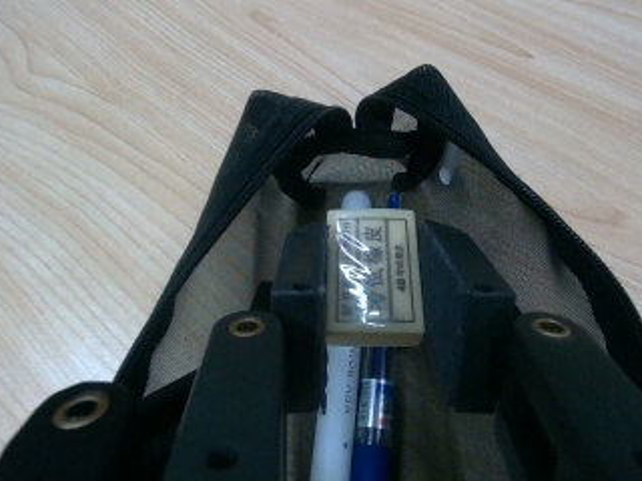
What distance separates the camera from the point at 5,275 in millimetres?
190

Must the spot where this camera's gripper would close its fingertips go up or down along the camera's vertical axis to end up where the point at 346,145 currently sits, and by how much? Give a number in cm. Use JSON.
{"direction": "up", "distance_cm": 4.2}

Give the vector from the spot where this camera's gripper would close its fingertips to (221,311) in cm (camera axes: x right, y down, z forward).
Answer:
(-5.0, 2.2, 6.1)

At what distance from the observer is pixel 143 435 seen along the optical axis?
0.06m

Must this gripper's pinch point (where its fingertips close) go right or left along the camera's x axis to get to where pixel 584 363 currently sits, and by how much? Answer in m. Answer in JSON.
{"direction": "right", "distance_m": 0.027}

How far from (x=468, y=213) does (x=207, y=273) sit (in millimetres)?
111

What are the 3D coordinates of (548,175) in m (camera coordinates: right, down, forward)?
(0.098, -0.028, 0.185)

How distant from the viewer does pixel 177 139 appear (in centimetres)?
21.4

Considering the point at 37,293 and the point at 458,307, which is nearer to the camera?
the point at 458,307

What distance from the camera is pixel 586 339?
0.07 metres

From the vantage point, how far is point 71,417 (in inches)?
2.33

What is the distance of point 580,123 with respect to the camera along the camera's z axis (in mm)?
195

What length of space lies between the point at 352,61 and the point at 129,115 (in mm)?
117

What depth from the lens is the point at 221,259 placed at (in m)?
0.18

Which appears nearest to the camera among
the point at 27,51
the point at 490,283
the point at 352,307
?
the point at 490,283

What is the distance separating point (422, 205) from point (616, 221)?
7.8cm

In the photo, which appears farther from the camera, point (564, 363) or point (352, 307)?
point (352, 307)

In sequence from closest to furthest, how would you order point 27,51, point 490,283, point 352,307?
point 490,283 → point 352,307 → point 27,51

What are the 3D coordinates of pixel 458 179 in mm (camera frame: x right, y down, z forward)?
(59, -26, 185)

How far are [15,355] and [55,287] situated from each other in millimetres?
30

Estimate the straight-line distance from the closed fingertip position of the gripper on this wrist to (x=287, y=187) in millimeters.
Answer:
73

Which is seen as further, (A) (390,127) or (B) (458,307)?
(A) (390,127)

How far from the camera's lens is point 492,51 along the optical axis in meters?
0.22

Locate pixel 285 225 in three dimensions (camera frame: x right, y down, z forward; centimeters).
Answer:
(-1.5, -0.6, 18.6)

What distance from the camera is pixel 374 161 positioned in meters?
0.18

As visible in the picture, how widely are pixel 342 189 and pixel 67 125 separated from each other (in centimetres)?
14.8

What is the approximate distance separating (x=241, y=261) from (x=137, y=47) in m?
0.15
